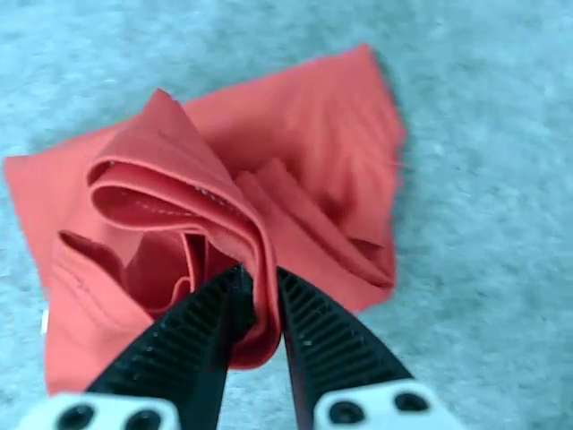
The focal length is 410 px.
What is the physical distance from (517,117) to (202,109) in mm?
161

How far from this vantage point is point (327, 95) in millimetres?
207

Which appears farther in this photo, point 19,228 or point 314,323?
point 19,228

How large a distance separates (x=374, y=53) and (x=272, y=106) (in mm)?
57

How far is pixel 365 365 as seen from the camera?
0.09 metres

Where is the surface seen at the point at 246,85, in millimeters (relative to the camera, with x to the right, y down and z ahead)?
(-15, -63, 207)

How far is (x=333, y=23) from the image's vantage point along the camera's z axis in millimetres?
203

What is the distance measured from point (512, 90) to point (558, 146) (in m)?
0.04

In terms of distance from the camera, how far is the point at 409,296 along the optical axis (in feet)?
0.73

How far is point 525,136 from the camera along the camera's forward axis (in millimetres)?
211

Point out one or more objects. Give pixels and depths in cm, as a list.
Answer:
- red shirt (313, 153): 21.0 cm

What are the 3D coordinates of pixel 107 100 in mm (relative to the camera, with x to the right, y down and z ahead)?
(-87, -57, 211)

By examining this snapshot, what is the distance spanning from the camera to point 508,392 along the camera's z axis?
0.23 meters

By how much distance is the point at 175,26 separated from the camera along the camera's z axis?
0.20 m

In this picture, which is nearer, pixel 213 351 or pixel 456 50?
pixel 213 351

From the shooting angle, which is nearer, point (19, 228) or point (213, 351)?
point (213, 351)

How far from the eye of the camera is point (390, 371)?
8.4cm

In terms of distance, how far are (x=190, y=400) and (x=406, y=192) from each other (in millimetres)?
166
